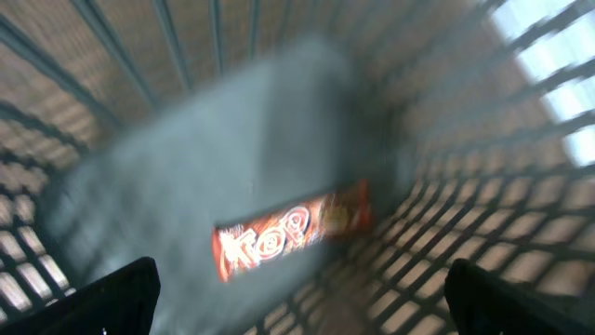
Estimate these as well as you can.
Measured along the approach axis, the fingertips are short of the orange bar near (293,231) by 18 cm.
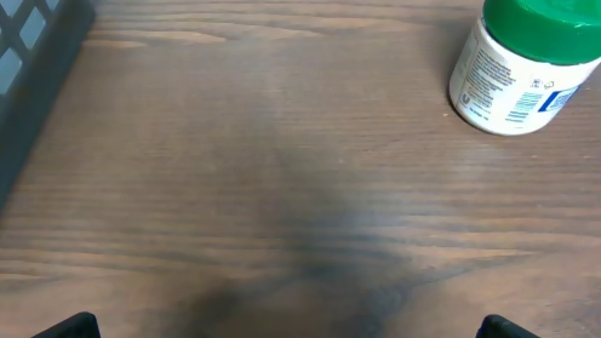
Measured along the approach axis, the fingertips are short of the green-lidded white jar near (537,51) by 13 cm.
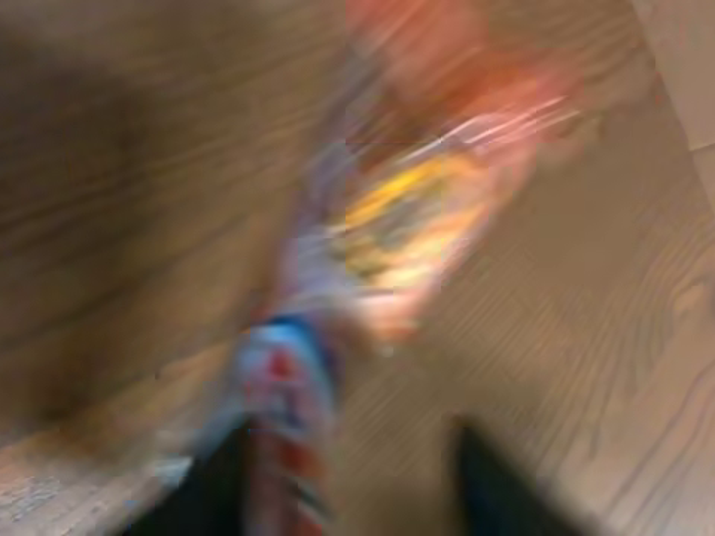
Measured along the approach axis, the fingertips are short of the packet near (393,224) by 16 cm.
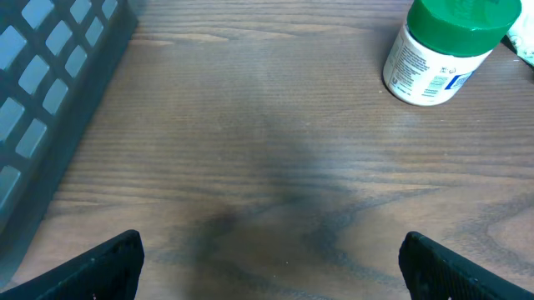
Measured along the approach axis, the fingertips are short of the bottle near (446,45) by 13 cm.
